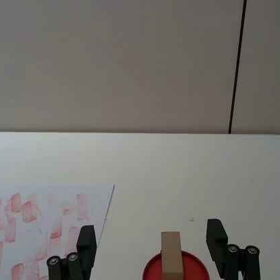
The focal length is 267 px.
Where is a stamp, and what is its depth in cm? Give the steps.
Position in the image: (170, 256)
Endpoints: (161, 258), (181, 257)
Size in pixels = √((181 - 161)² + (258 - 257)²) = 20 px
Real size ≈ 1.9 cm
Depth = focal length × real size / size in pixels = 267 × 1.9 / 20 = 25.4 cm
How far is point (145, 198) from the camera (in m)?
0.35
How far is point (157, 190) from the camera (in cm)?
36.4
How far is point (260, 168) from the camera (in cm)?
38.3
